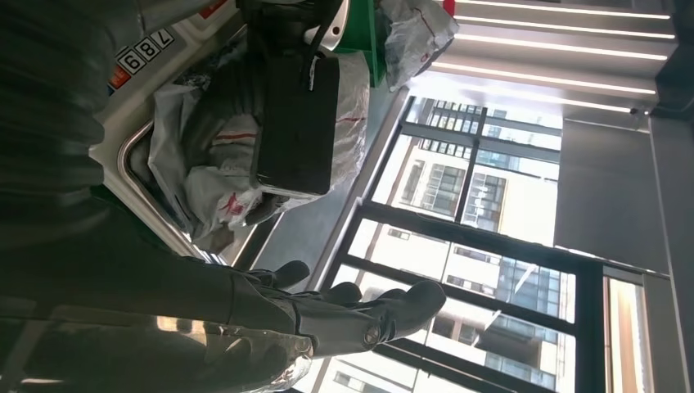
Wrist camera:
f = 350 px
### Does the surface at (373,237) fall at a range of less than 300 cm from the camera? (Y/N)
Y

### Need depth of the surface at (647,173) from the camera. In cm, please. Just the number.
193.3

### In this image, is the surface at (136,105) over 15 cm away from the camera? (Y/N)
Y

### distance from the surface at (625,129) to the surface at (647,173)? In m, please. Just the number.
0.328

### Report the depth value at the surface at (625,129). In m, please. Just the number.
2.109

